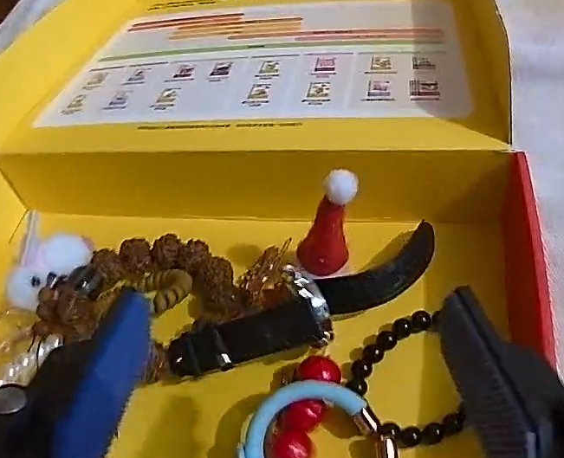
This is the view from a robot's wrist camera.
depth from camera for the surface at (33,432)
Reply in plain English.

The distance from the camera to the surface at (33,432) is 3.0 in.

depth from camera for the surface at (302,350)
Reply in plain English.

The distance from the camera to the surface at (302,350) is 9.9 in.

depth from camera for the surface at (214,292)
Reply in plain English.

The distance from the camera to the surface at (214,292) is 10.4 in.

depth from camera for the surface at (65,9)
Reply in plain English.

The distance from the camera to the surface at (65,9) is 14.9 in.

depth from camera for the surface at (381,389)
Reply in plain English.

The distance from the camera to the surface at (381,389) is 9.2 in.

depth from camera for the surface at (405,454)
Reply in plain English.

The distance from the camera to the surface at (405,454) is 8.3 in.

